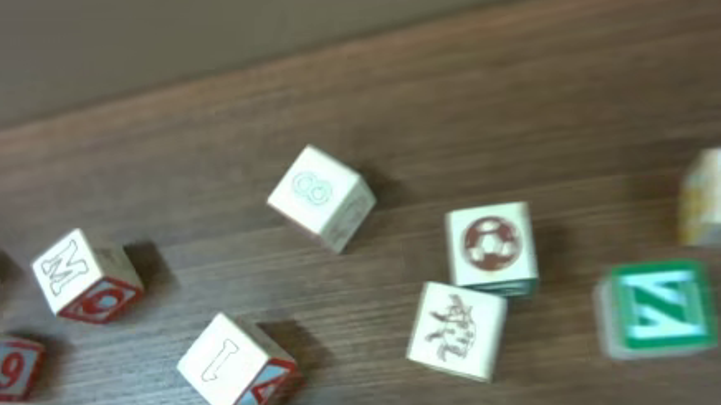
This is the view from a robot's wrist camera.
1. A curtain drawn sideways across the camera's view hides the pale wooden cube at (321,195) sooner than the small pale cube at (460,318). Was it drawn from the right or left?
left
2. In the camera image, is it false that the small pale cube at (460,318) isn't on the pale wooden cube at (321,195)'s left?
no
